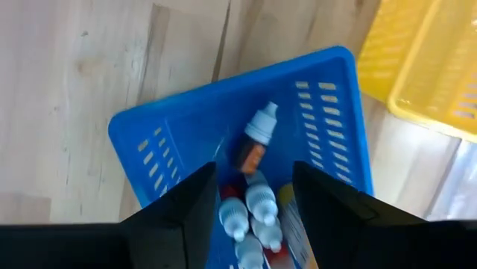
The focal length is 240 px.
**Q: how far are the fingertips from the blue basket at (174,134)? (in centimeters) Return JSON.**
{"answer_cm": 7.5}

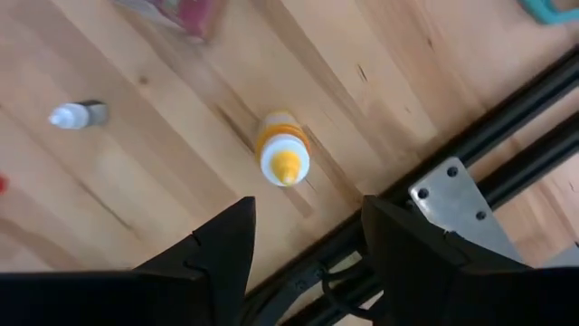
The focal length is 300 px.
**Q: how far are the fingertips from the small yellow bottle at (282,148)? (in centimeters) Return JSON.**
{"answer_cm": 5.4}

